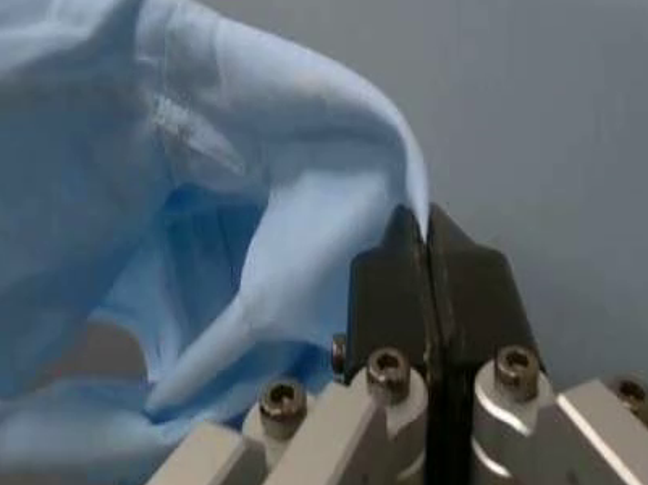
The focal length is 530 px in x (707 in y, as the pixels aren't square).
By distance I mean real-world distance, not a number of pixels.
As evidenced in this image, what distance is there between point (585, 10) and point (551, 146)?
89 mm

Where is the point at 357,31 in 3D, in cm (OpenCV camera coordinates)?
(4.1, -18.4, 61.1)

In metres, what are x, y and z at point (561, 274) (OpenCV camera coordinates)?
(0.226, 0.023, 0.481)

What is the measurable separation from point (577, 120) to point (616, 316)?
0.14 m

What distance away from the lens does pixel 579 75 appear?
42.2 cm

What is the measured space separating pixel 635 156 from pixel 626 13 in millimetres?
84

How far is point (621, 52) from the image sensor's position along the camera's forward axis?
39.6 cm

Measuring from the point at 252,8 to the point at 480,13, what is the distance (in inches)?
15.44

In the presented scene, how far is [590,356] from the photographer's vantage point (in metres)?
0.48

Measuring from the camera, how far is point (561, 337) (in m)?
0.50

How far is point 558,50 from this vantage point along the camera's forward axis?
434 millimetres

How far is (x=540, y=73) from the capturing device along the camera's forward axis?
448mm

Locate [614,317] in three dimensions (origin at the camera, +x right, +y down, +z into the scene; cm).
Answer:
(26.0, 5.0, 44.8)

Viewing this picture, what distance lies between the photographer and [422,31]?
53.8cm

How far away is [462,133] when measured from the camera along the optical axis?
53.1 cm

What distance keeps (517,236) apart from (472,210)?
0.06m

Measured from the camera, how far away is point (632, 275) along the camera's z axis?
1.395 ft
